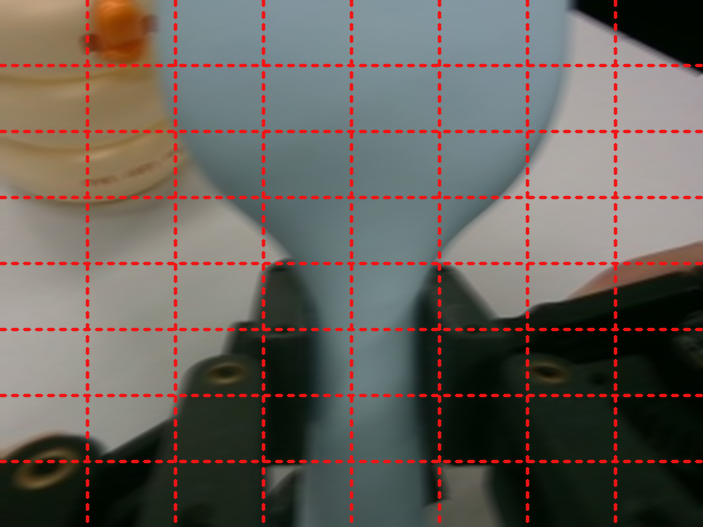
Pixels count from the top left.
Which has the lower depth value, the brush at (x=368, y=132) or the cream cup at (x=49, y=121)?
the brush
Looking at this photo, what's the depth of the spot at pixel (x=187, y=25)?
7.1 cm
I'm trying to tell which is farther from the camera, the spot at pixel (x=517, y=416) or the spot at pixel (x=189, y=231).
the spot at pixel (x=189, y=231)
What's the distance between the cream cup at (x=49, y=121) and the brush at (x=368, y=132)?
15.0 cm
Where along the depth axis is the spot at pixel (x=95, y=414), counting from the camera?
16.3 cm
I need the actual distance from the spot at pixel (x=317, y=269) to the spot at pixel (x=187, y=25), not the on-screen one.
4.5 cm
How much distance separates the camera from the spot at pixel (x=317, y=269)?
8.8 cm
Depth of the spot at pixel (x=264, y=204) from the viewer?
8.3 cm
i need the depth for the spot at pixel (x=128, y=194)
21.0 cm
